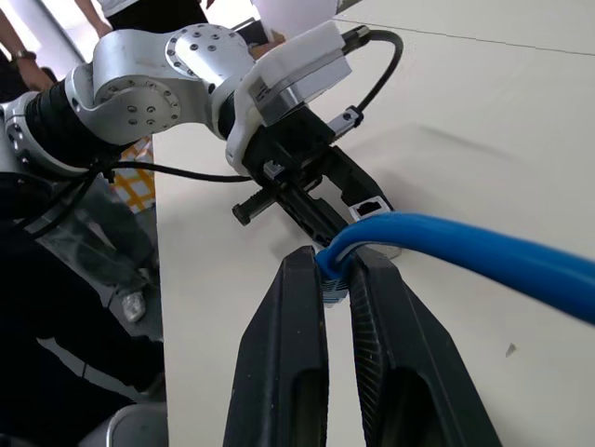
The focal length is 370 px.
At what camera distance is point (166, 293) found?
290 mm

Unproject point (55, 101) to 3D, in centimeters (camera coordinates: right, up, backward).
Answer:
(-16.5, 8.5, -25.2)

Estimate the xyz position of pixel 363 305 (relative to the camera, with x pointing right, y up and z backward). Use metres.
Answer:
(0.014, -0.016, -0.073)

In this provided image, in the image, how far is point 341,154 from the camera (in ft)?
0.758

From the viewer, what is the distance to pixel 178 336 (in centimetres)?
25.4

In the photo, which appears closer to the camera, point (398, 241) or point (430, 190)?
point (398, 241)

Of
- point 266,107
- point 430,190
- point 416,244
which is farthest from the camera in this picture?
point 430,190

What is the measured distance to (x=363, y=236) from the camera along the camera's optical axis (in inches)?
2.71

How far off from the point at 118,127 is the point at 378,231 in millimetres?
243

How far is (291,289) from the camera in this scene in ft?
0.242

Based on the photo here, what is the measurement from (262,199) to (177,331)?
0.370ft

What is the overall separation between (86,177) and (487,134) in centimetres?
31.1

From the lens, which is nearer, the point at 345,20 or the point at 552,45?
the point at 552,45

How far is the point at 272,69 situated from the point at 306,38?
0.070 ft

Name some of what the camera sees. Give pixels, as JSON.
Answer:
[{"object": "blue cord", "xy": [482, 250]}]

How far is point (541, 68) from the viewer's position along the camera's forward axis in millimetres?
291

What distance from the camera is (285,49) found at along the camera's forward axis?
0.525 ft

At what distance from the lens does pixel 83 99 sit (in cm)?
24.4
